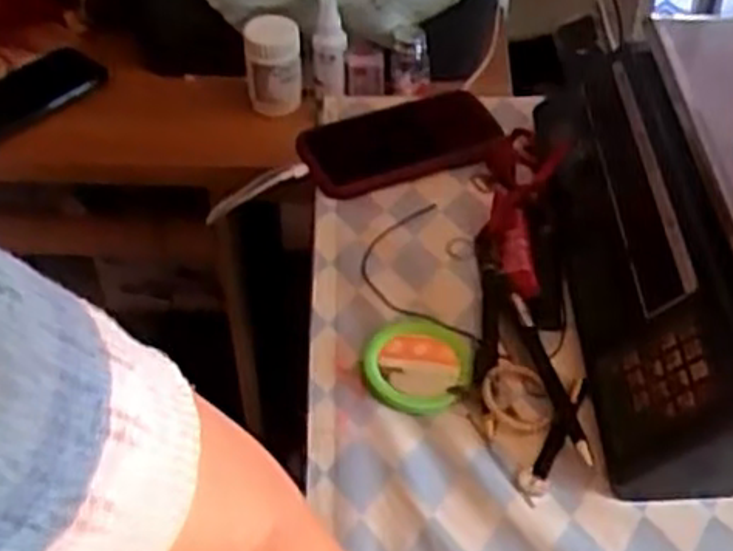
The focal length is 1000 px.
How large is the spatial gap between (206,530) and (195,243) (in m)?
0.851

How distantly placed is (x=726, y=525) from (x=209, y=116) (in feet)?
2.210

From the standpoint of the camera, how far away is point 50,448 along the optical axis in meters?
0.289

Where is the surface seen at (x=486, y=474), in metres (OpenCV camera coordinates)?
(0.070, 0.114, 0.587)

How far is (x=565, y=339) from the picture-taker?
2.170 feet

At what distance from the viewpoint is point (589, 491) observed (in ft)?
1.892

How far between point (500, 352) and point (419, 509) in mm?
126

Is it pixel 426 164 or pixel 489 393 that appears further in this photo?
pixel 426 164

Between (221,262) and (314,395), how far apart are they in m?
0.587

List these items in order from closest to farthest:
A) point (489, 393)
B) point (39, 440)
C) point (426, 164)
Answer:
point (39, 440) → point (489, 393) → point (426, 164)

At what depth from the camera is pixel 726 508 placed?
569mm

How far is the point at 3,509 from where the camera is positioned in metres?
0.285

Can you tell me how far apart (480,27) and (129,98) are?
0.381 meters

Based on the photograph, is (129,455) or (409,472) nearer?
(129,455)

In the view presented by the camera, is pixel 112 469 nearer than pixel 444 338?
Yes

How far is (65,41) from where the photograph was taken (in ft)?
3.732

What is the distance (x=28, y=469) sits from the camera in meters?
0.285

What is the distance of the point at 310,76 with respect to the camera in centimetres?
105.7

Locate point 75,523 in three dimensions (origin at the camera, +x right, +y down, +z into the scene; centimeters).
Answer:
(-8.3, 7.0, 30.2)

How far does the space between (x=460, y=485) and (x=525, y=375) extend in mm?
88

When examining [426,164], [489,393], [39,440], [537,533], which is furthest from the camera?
[426,164]

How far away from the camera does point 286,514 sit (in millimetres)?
372

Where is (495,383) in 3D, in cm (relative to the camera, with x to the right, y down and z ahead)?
(8.0, 6.6, 62.2)
